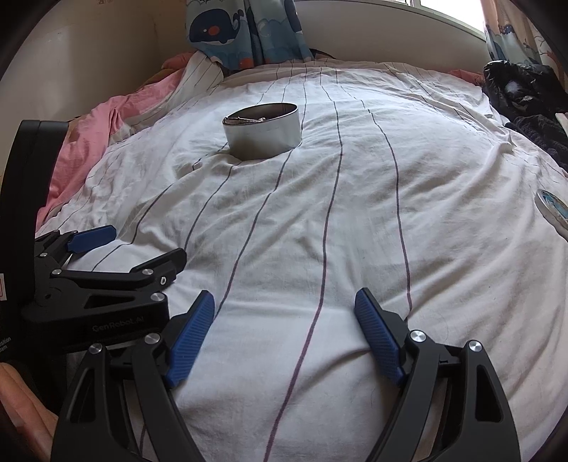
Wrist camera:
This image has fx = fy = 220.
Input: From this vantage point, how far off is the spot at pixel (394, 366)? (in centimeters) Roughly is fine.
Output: 6 centimeters
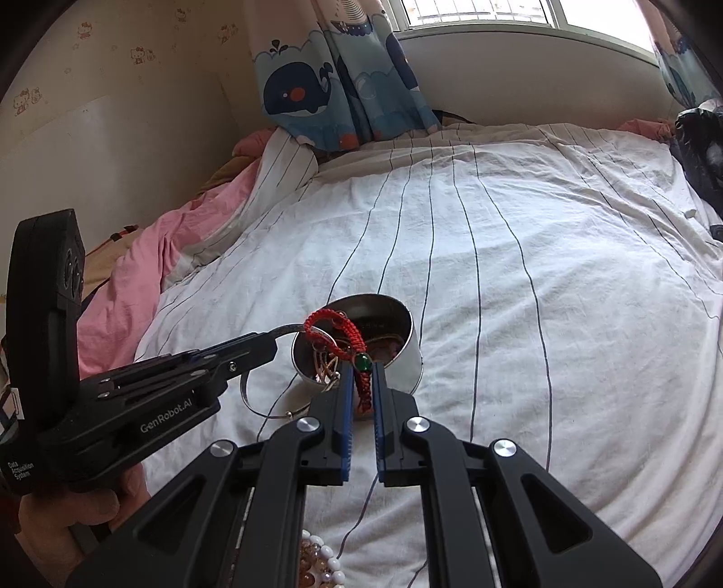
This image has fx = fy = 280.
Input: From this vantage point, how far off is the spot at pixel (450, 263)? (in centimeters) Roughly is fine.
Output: 30 centimeters
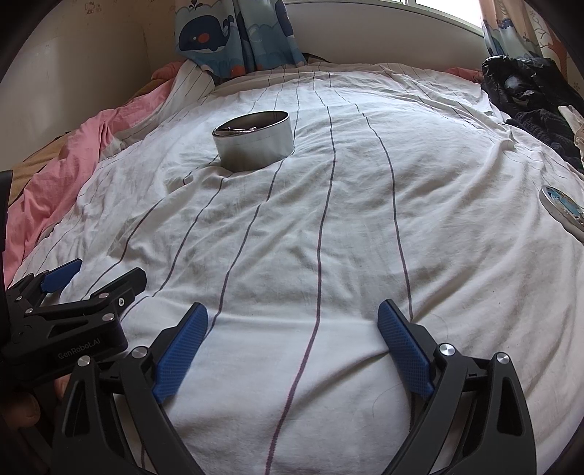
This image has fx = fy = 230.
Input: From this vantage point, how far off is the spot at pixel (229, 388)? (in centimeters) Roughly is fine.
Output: 8 centimeters
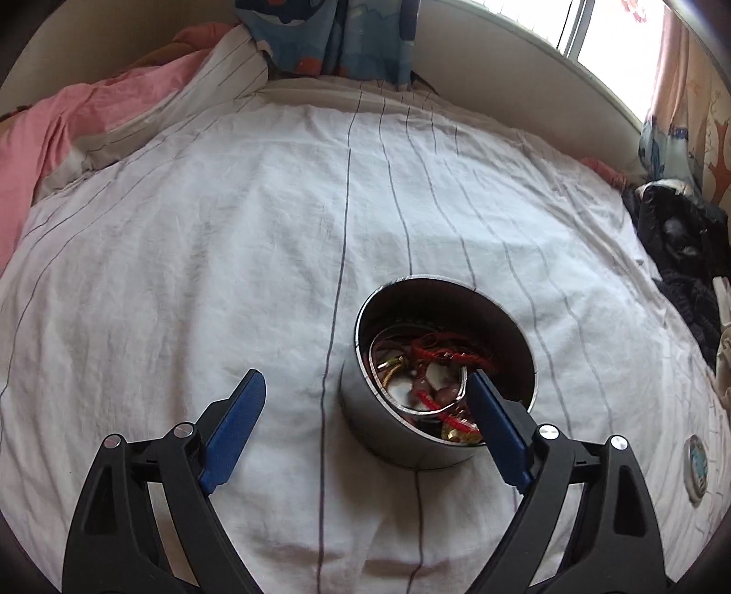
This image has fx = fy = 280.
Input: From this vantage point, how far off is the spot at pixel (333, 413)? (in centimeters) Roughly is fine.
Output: 13 centimeters
